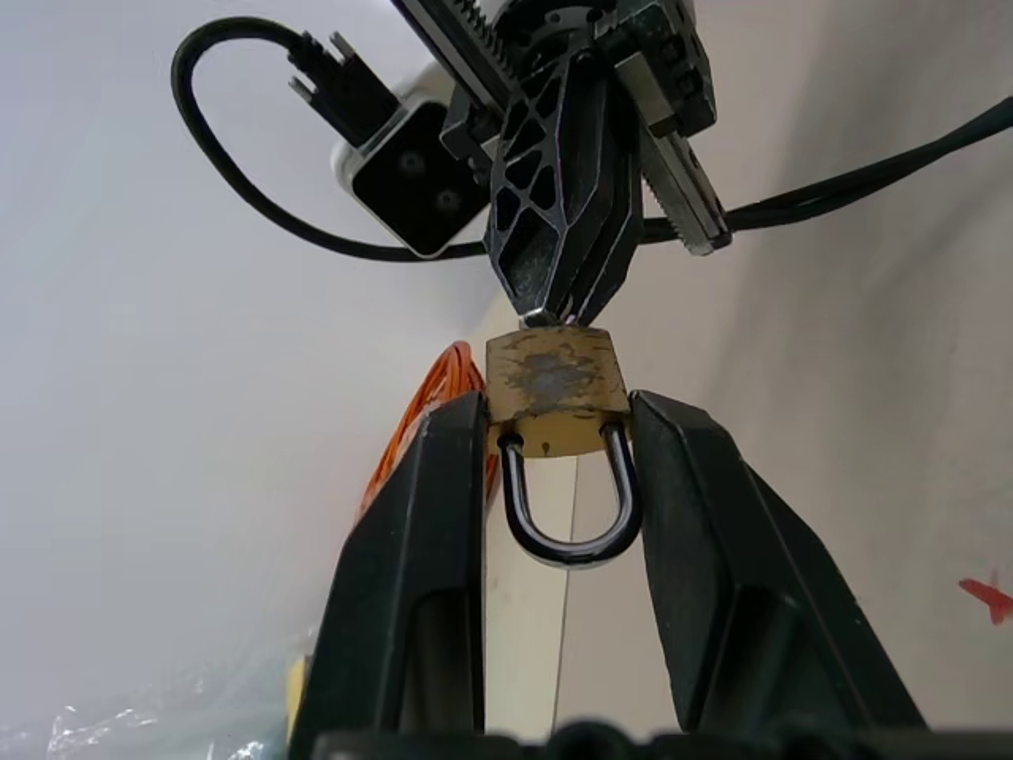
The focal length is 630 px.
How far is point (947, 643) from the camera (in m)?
0.15
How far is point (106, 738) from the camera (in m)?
0.47
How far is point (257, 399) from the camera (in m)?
0.74
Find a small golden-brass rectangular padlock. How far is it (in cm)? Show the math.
Position in the image: (554, 379)
Endpoints: (488, 395), (624, 388)
Apparent size = √((624 - 488)² + (395 - 388)²) = 136 px
Actual size ≈ 2.4 cm
Depth = focal length × actual size / apparent size = 630 × 2.4 / 136 = 11.1 cm
